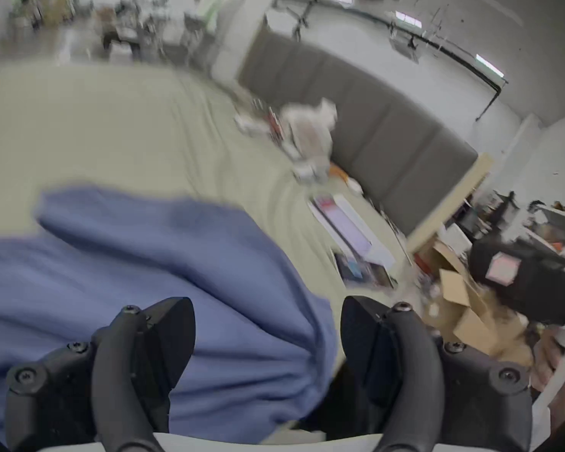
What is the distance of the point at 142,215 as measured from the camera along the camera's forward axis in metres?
0.226

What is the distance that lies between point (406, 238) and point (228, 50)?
315.3 centimetres

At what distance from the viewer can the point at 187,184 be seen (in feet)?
1.042

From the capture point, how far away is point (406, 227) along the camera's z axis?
0.649 meters

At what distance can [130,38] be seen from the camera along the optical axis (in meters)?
1.864

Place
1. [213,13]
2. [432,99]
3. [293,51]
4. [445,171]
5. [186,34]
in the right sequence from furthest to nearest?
[432,99], [186,34], [213,13], [293,51], [445,171]

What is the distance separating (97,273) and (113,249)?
31 mm

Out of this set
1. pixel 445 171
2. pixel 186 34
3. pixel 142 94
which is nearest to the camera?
pixel 142 94

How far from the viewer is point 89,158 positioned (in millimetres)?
232

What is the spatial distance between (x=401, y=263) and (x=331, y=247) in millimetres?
242

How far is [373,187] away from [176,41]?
4.998m

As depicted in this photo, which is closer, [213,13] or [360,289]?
[360,289]

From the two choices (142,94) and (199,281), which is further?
(142,94)

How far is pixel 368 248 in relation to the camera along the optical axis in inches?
18.26

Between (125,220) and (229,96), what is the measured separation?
735mm

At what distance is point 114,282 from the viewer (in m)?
0.168

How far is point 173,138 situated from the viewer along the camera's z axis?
1.243ft

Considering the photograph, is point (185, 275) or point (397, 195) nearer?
point (185, 275)

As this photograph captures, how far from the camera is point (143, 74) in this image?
21.22 inches

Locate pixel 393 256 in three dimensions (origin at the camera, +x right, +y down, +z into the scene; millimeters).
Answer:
(280, 83, 503)

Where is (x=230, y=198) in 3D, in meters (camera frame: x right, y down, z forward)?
(-0.086, -0.045, 0.351)

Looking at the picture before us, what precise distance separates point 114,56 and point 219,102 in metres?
2.885

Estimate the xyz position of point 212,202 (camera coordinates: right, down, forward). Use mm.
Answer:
(-107, -35, 319)
